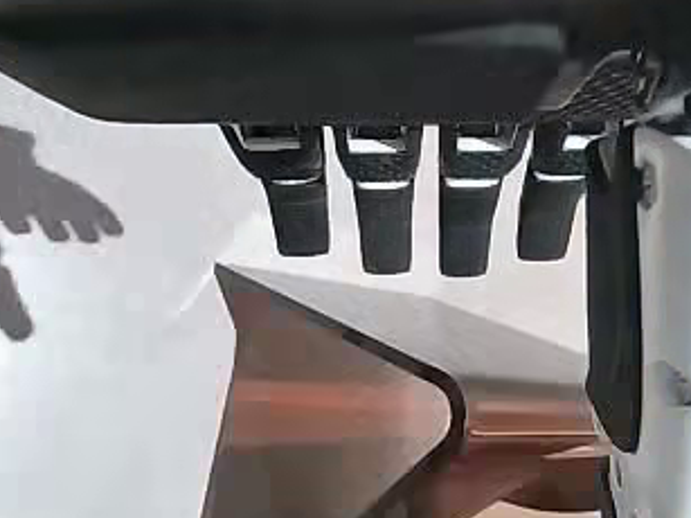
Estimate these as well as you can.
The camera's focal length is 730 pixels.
[request] From where this photo was taken, how far away is the surface at (214, 413)?
[reply] About 66.5 centimetres
[request] distance camera the surface at (133, 474)
[reply] About 63.4 centimetres
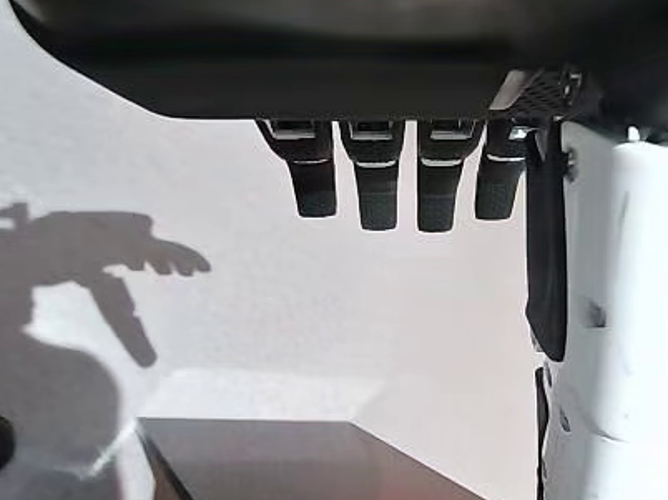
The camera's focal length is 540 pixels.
[request] From where this photo was taken, how far away is the surface at (298, 328)?
[reply] About 72.4 centimetres
[request] distance camera the surface at (263, 251)
[reply] About 71.4 centimetres
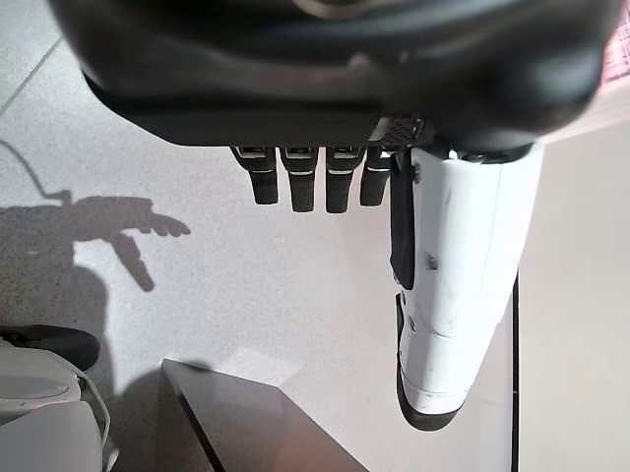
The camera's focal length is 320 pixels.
[request] From where this photo was taken, how far away is the surface at (601, 402)?
[reply] About 124.6 centimetres
[request] distance camera the surface at (599, 265)
[reply] About 141.1 centimetres
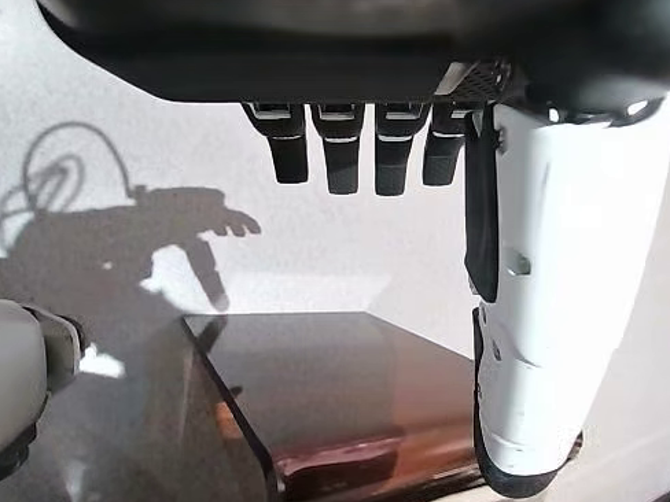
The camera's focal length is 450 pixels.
[request] From where this photo was taken, how far away is the surface at (669, 333)?
[reply] About 106.4 centimetres
[request] distance camera the surface at (125, 480)
[reply] About 55.9 centimetres
